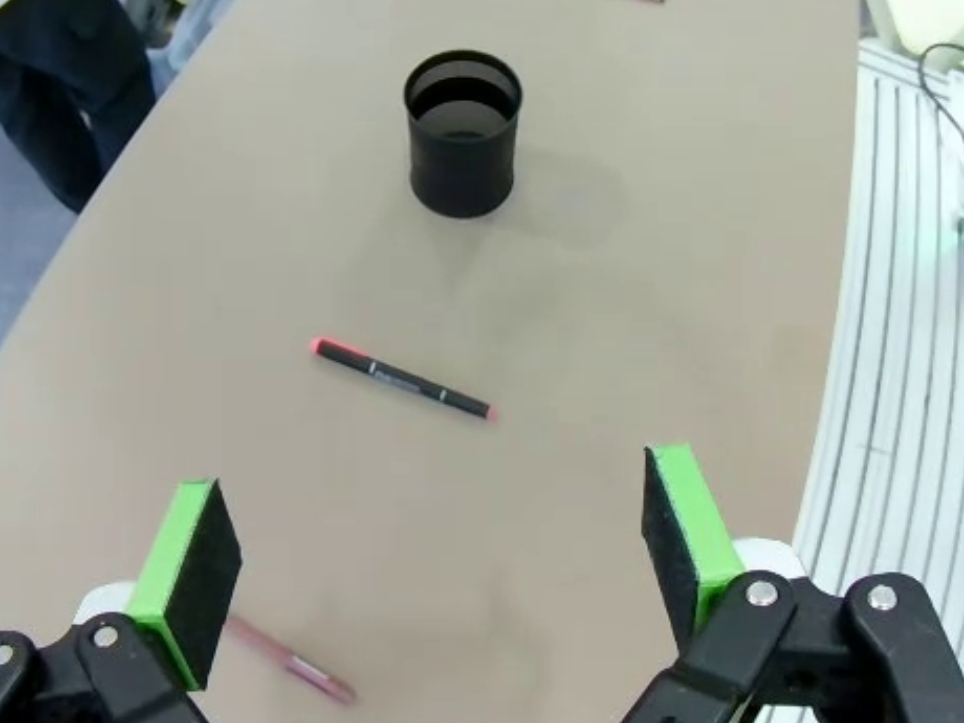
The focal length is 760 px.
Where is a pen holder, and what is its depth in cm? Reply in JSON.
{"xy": [462, 97], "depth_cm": 56.4}
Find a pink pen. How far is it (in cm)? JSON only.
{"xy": [263, 642], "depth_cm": 44.1}
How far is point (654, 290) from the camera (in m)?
0.55
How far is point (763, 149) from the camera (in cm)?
60.6
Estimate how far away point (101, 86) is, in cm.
119.5
